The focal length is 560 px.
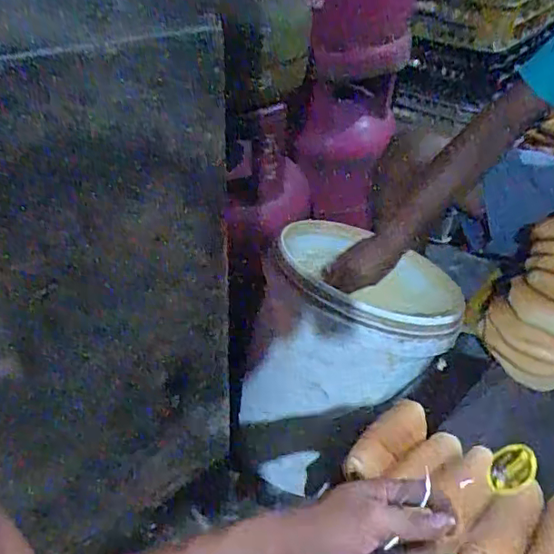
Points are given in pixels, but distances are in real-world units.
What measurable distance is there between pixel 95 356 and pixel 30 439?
0.098m

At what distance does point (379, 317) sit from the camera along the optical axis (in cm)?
74.6

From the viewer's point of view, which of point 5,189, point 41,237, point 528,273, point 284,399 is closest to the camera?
point 5,189

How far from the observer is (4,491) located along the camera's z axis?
0.540 metres

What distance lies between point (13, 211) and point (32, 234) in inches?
0.93

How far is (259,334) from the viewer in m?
0.839

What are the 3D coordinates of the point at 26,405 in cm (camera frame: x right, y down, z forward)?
(-23.9, 12.3, 53.0)

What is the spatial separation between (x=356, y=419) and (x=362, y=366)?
9.7 cm

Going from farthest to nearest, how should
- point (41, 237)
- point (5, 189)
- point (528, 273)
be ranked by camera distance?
point (528, 273), point (41, 237), point (5, 189)

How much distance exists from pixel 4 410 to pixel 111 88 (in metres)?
0.366

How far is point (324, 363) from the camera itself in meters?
0.812

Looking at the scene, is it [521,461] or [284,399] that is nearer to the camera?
[521,461]

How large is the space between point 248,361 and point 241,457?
0.552 ft

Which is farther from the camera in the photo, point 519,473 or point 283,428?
point 283,428

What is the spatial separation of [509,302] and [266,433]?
0.421 metres

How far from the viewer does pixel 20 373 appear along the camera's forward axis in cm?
51.4

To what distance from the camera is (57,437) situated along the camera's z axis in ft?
1.844

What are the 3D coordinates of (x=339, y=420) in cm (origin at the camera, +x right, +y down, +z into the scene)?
(9.4, 21.7, 84.2)

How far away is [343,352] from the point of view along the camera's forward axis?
79.1 centimetres

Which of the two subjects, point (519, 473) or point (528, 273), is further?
point (528, 273)

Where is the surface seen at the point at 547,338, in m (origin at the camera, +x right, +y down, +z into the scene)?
(0.385, 0.087, 0.792)

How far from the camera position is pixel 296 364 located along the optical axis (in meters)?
0.830

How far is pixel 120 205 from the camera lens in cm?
42.2
